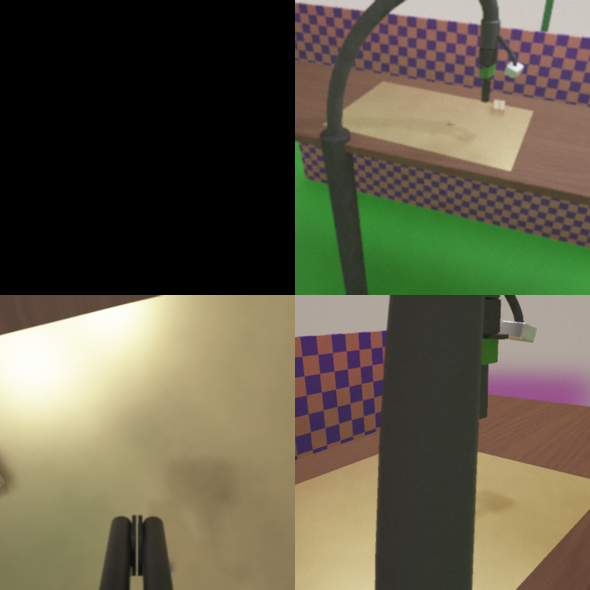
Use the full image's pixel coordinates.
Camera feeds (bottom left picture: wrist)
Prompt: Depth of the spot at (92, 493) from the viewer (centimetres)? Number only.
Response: 23.9

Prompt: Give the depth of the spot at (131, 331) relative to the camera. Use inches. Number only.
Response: 8.0

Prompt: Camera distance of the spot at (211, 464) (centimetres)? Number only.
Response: 23.2

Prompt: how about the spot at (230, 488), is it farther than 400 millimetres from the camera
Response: no

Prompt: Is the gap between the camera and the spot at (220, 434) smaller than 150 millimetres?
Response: no

